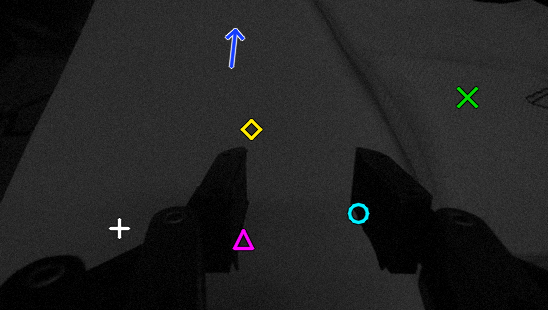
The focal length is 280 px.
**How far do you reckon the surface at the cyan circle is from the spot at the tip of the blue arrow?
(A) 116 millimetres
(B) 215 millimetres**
(B) 215 millimetres

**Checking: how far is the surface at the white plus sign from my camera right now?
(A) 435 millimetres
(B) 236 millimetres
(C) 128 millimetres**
(C) 128 millimetres

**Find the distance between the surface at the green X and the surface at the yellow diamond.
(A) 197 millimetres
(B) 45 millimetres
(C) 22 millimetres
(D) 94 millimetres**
(A) 197 millimetres

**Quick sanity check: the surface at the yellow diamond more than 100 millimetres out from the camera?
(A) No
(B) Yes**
(B) Yes

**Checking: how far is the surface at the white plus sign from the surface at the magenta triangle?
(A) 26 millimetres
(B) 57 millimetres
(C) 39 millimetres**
(B) 57 millimetres

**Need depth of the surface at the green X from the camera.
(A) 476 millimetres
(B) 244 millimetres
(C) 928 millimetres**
(B) 244 millimetres

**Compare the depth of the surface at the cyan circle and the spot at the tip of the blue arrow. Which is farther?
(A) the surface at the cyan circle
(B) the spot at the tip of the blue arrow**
(B) the spot at the tip of the blue arrow

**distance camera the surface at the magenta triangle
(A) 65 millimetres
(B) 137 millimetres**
(B) 137 millimetres

